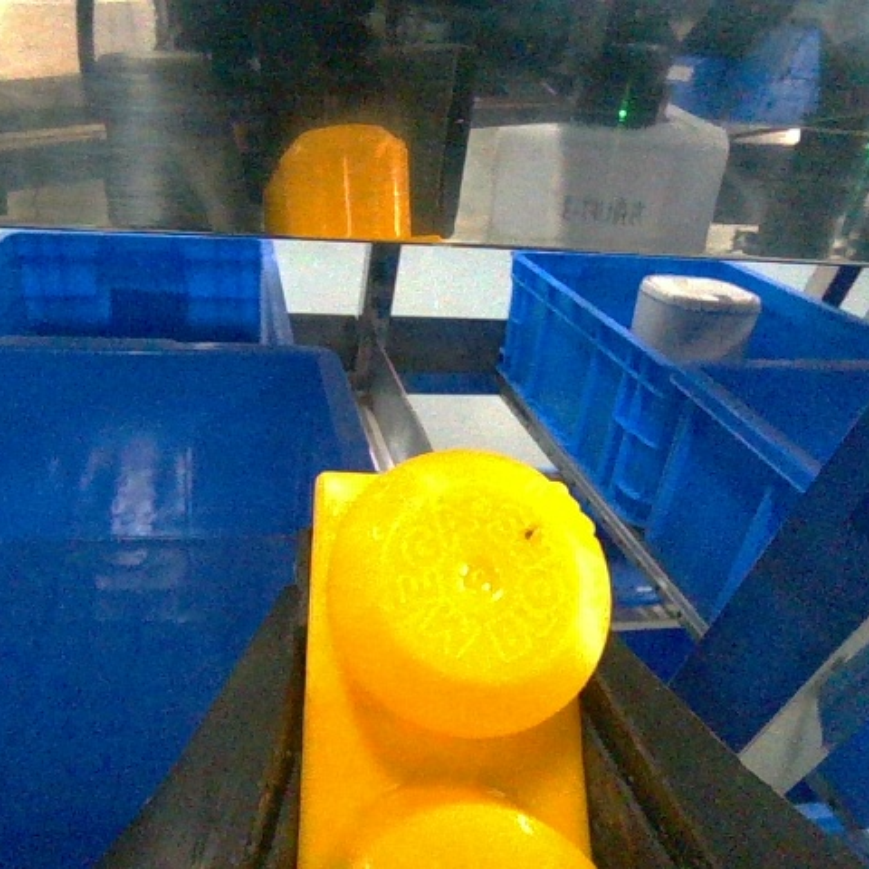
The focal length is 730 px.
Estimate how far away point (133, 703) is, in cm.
46.4
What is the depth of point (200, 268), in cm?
93.4
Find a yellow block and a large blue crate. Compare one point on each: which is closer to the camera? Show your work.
Yellow block: at (458, 598), depth ~ 6.9 cm
Large blue crate: at (116, 285), depth ~ 93.3 cm
Depths: 6.9 < 93.3
Closer: yellow block
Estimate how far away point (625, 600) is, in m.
0.687
